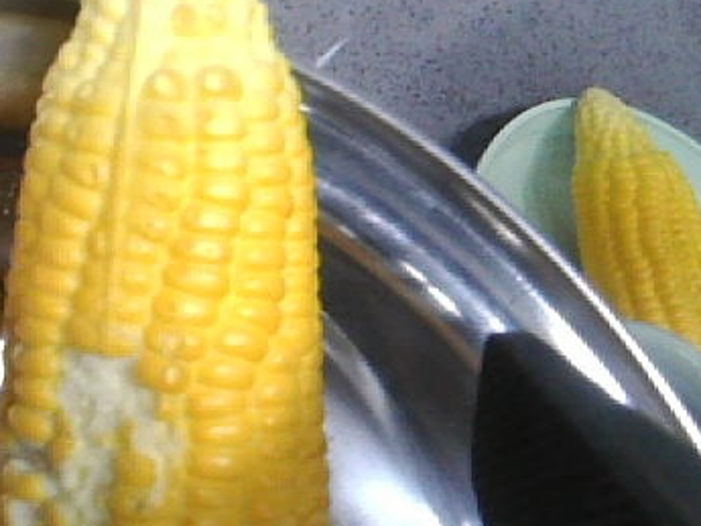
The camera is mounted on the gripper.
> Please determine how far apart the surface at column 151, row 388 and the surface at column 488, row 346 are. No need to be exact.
38 mm.
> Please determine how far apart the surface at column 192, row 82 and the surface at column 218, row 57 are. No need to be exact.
5 mm.
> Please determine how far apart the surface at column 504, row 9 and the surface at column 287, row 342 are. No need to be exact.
354 mm.
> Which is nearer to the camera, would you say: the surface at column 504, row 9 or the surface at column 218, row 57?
The surface at column 218, row 57.
